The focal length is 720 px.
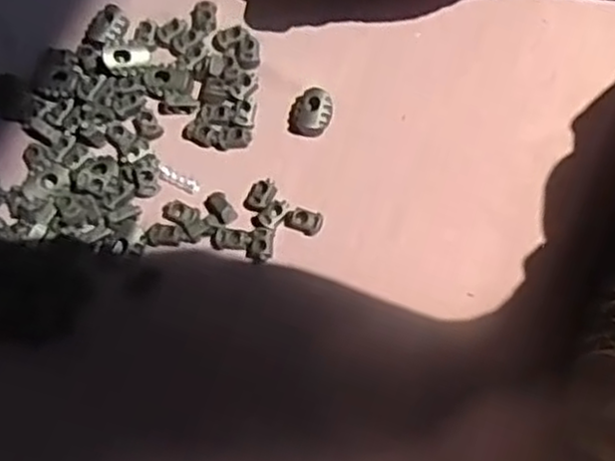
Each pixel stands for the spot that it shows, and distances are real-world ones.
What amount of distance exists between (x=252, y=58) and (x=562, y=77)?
0.155 metres

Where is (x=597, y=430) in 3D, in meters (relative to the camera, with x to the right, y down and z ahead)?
(0.133, 0.092, 0.308)

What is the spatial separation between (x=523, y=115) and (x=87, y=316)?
9.07 inches

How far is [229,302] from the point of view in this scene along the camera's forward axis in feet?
1.155

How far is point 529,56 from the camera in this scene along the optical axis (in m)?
0.363

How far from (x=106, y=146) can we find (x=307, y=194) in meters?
0.102

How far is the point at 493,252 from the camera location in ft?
1.080

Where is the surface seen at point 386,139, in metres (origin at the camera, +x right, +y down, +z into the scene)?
(0.040, -0.044, 0.359)

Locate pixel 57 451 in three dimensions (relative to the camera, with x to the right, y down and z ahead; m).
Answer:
(-0.112, 0.102, 0.344)

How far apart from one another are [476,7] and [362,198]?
120 mm

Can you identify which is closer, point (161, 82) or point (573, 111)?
point (573, 111)

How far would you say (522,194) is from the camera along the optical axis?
336 mm

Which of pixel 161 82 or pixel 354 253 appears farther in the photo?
pixel 161 82

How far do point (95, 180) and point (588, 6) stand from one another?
0.259 m

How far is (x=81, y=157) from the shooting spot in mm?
377

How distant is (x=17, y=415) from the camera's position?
13.75 inches

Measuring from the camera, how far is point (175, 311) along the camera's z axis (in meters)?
0.357

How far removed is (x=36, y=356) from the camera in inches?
13.95

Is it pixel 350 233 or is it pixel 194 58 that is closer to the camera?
pixel 350 233

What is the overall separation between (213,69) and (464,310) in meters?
0.174

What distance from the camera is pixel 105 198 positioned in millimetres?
366
